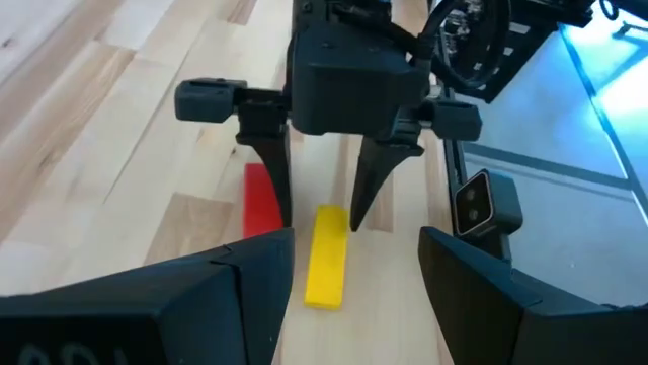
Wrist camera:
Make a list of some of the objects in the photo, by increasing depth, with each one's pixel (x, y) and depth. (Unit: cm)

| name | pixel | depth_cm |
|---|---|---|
| yellow block | [325, 281] | 22.8 |
| black camera | [489, 202] | 24.0 |

